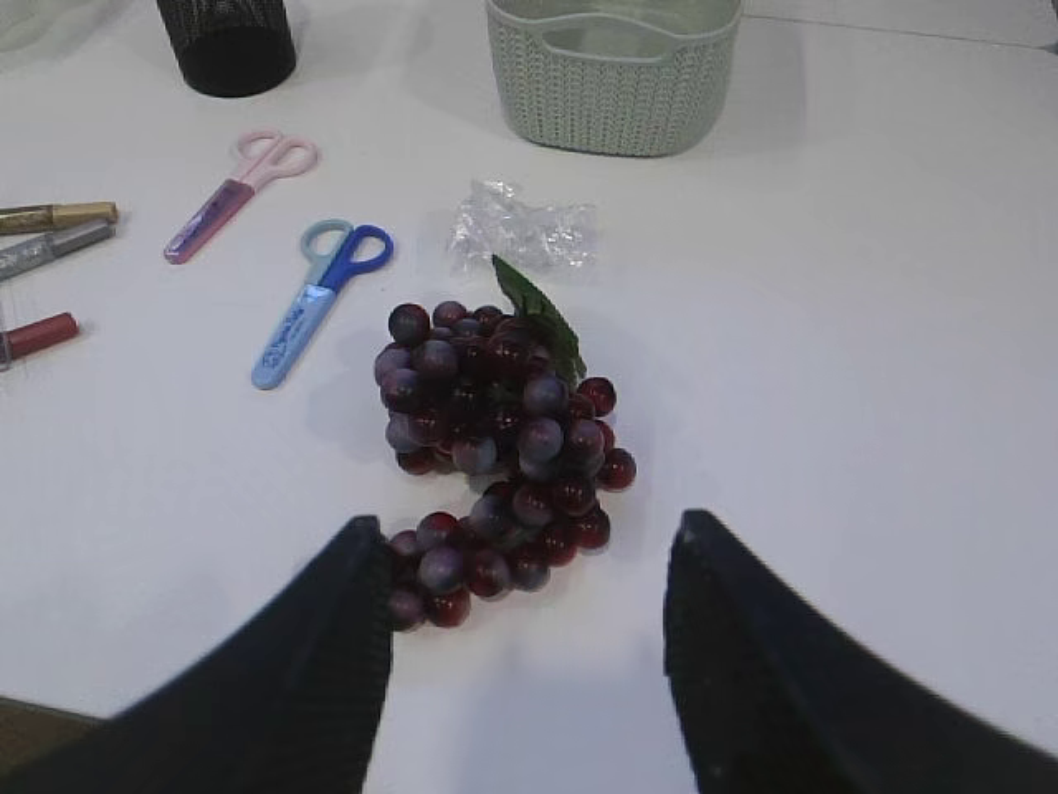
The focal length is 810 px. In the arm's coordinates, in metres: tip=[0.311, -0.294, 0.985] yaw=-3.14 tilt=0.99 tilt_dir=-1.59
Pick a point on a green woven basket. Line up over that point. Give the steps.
Green woven basket: at (614, 65)
Going straight down, the gripper lands at: (495, 751)
Gap right in the picture ≈ 0.065 m
Gap up in the picture ≈ 0.346 m
Picture right, in the arm's axes = (cos(yaw), sin(yaw)) = (cos(-3.14), sin(-3.14)) = (-1.000, -0.002)
Picture up, in the arm's axes = (-sin(yaw), cos(yaw)) = (0.002, -1.000)
Move = gap right × picture right + gap up × picture up = 0.065 × (-1.000, -0.002) + 0.346 × (0.002, -1.000) = (-0.064, -0.346) m
New position = tip + move = (0.311, -0.294) + (-0.064, -0.346) = (0.247, -0.640) m
Distance to move = √((-0.064)² + (-0.346)²) = 0.352 m
Already lined up (within 0.02 m)? 0.352 ≥ 0.02, so no
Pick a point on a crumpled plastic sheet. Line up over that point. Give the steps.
Crumpled plastic sheet: at (524, 227)
Going straight down, the gripper lands at: (495, 751)
Gap right in the picture ≈ 0.016 m
Gap up in the picture ≈ 0.289 m
Picture right, in the arm's axes = (cos(yaw), sin(yaw)) = (cos(-3.14), sin(-3.14)) = (-1.000, -0.002)
Picture up, in the arm's axes = (-sin(yaw), cos(yaw)) = (0.002, -1.000)
Move = gap right × picture right + gap up × picture up = 0.016 × (-1.000, -0.002) + 0.289 × (0.002, -1.000) = (-0.015, -0.289) m
New position = tip + move = (0.311, -0.294) + (-0.015, -0.289) = (0.296, -0.583) m
Distance to move = √((-0.015)² + (-0.289)²) = 0.289 m
Already lined up (within 0.02 m)? 0.289 ≥ 0.02, so no
